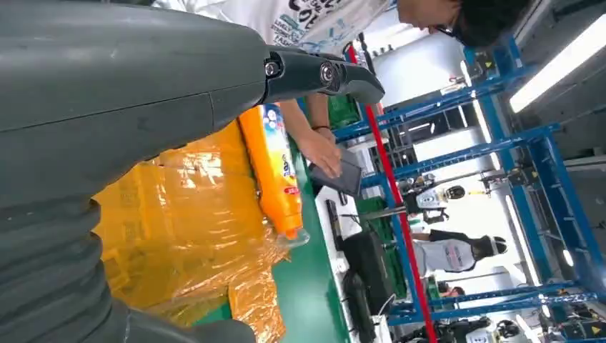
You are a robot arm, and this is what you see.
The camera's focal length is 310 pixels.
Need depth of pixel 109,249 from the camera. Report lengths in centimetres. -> 26.7 cm
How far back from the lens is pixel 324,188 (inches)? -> 37.4 in
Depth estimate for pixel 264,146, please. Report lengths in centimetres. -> 49.8 cm
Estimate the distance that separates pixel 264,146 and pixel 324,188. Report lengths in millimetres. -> 476 mm
